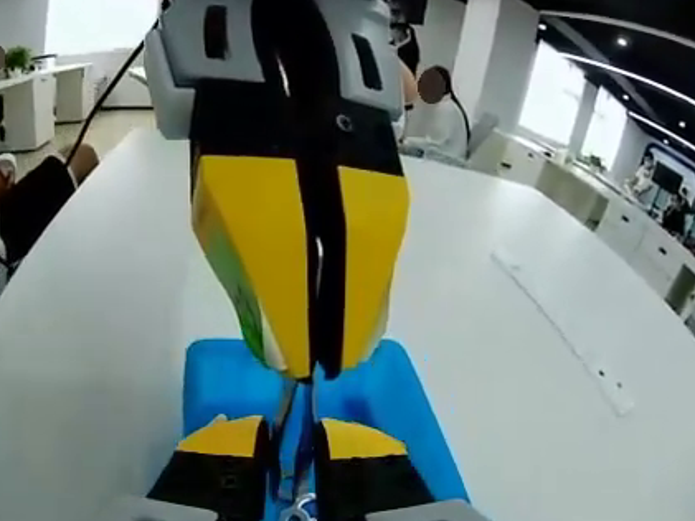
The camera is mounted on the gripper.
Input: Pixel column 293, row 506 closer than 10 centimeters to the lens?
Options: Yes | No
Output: No
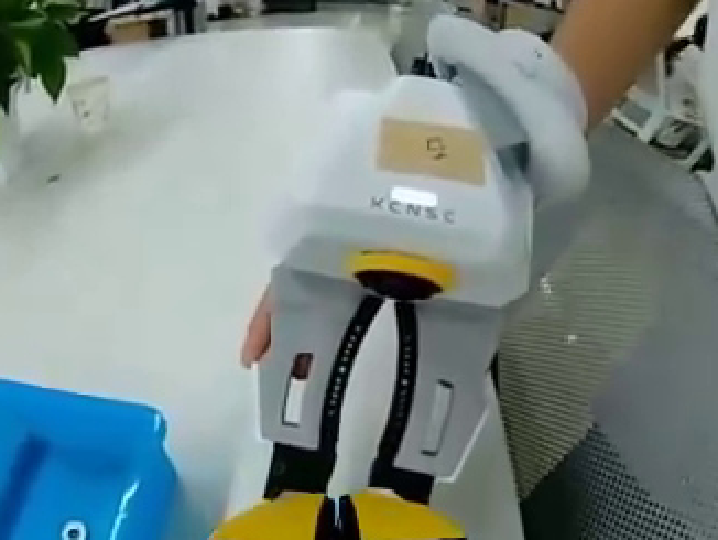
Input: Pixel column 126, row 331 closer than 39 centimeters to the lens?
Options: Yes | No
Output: Yes
